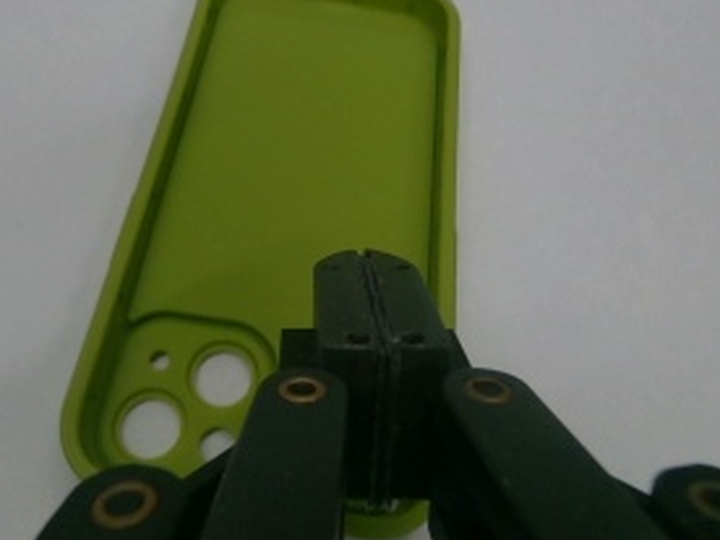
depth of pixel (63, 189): 14 cm.
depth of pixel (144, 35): 16 cm.
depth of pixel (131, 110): 15 cm.
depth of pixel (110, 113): 15 cm.
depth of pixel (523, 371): 14 cm.
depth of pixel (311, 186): 15 cm.
